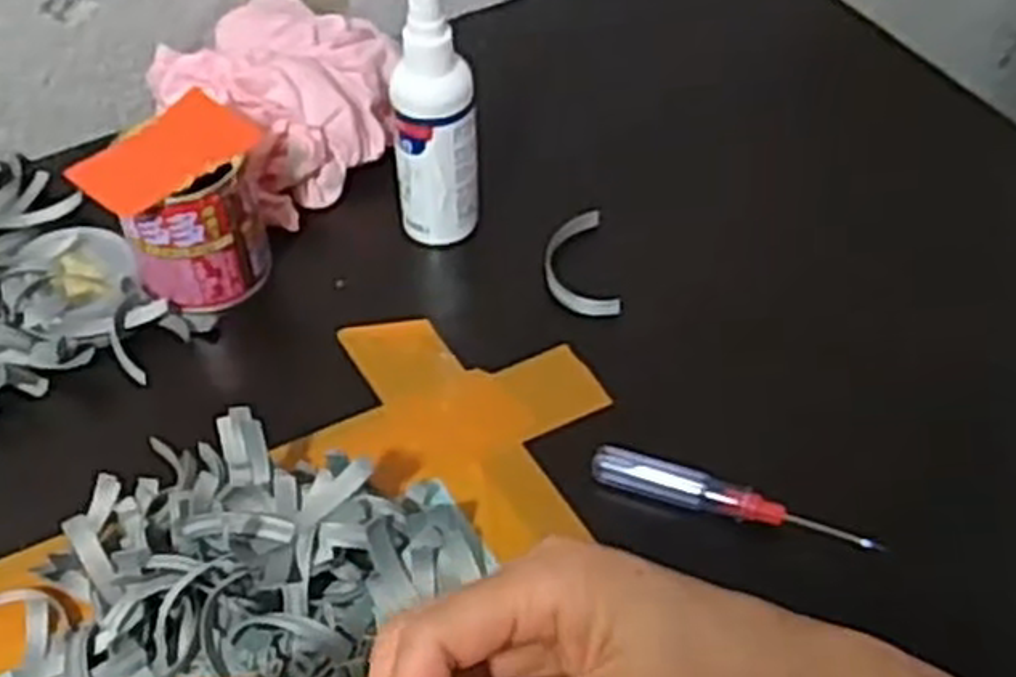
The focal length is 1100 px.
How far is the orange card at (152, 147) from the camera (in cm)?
50.8
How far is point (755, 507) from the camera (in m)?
0.456
